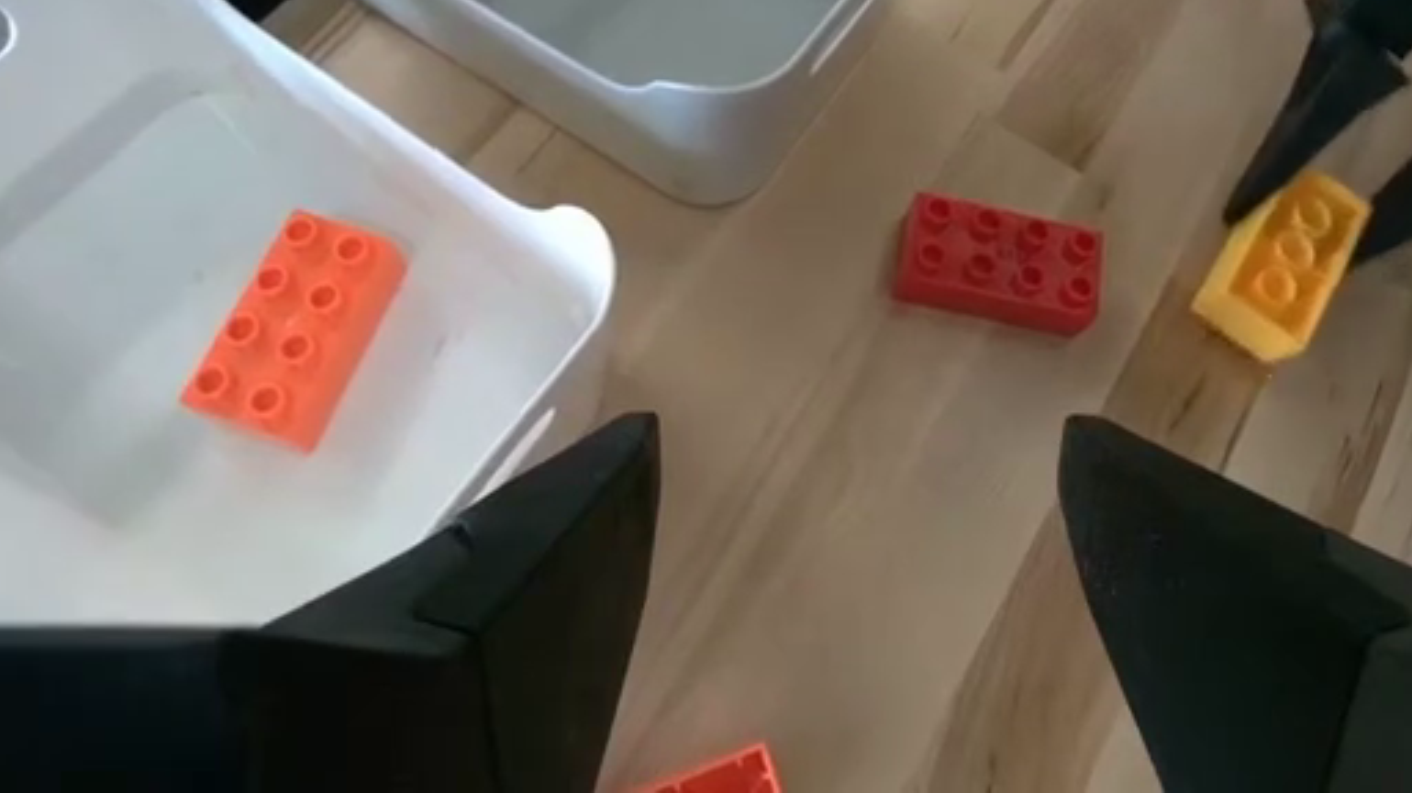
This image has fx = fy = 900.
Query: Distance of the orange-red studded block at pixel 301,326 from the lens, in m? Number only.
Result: 0.248
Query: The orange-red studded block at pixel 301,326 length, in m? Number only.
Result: 0.062
